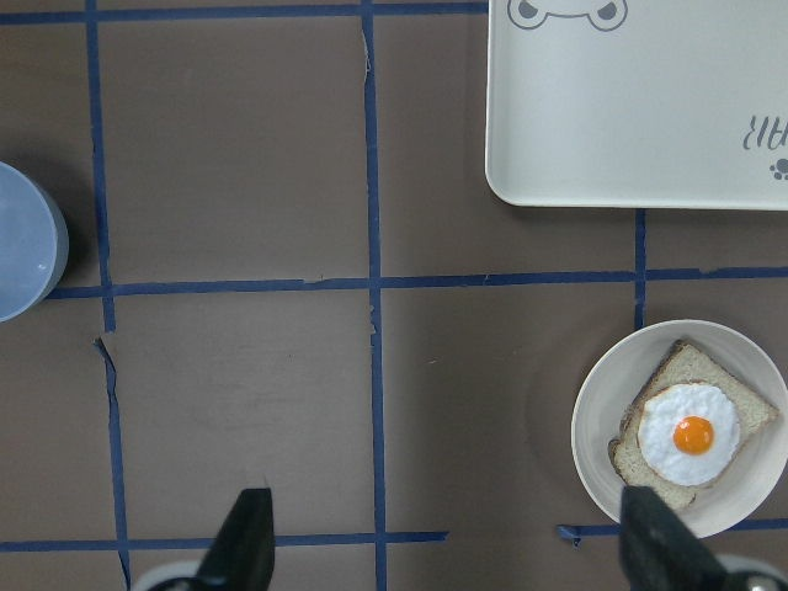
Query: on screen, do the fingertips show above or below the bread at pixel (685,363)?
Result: Below
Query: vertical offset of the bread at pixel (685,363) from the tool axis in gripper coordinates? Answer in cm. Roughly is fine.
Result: Down: 4 cm
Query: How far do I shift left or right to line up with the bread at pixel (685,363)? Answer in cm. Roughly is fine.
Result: Right: 24 cm
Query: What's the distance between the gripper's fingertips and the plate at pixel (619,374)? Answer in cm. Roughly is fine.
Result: 41 cm
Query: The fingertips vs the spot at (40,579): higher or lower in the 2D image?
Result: Higher
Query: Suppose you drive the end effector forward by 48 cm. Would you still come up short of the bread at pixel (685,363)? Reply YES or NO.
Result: NO
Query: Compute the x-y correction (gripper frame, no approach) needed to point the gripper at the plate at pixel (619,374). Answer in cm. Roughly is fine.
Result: Right: 19 cm, then down: 5 cm
